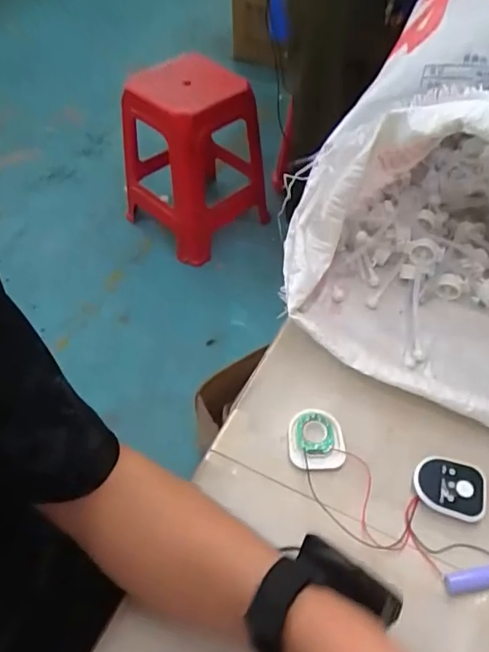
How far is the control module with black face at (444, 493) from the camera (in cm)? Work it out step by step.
Edges: (413, 489), (486, 489)
Real span ≈ 6.0 cm
Apparent span = 486 − 413 = 73 px
Focal length ≈ 500 px
Depth = focal length × real span ÷ apparent span = 500 × 6.0 ÷ 73 = 41.1 cm
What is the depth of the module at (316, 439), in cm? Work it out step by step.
Edges: (316, 409), (316, 470)
Real span ≈ 5.5 cm
Apparent span = 470 − 409 = 61 px
Depth = focal length × real span ÷ apparent span = 500 × 5.5 ÷ 61 = 45.1 cm
